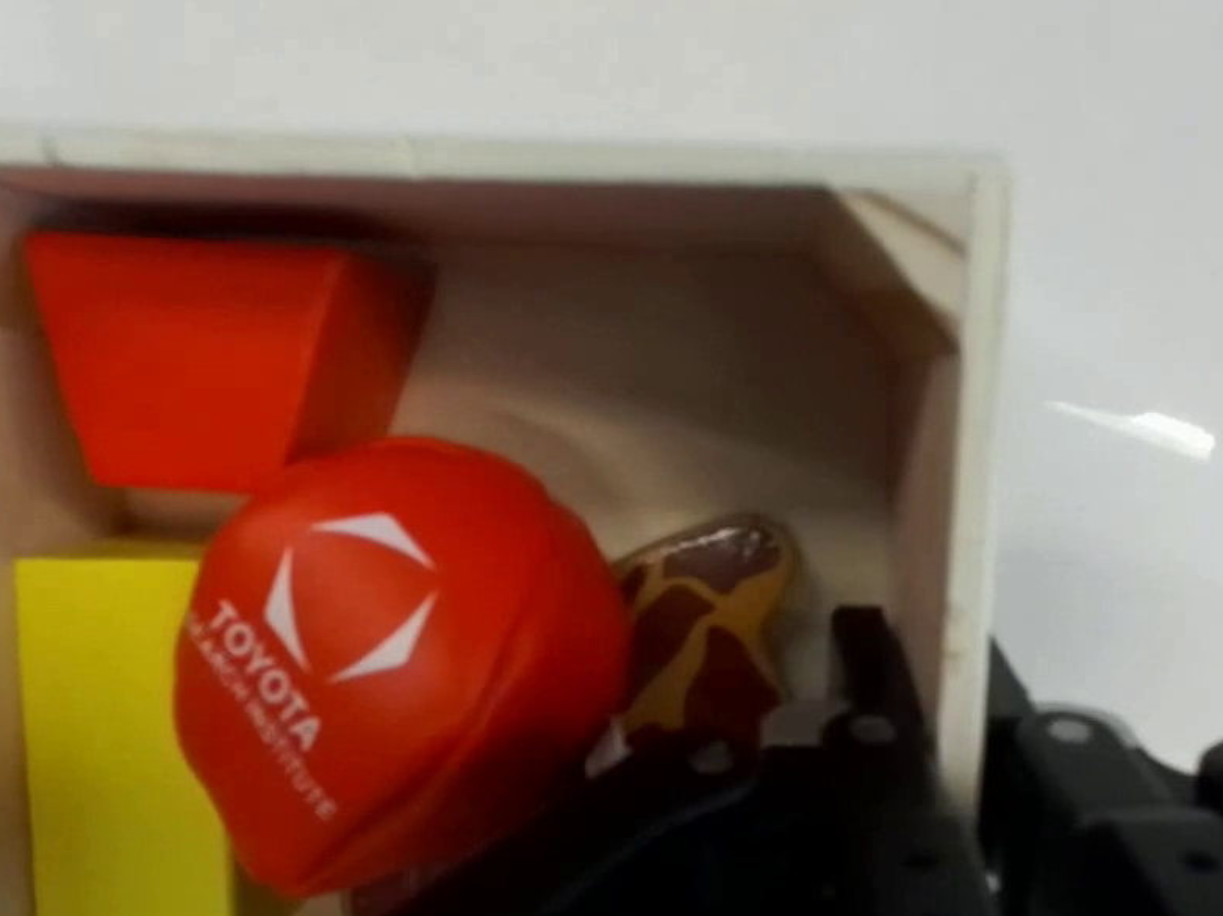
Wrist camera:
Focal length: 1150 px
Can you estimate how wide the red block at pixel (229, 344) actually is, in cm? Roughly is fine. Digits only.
3

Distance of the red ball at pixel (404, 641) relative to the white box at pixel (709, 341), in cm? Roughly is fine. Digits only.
7

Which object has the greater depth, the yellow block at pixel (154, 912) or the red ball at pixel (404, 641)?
yellow block

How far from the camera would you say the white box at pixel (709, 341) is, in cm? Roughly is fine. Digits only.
18

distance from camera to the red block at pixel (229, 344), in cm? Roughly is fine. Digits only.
15

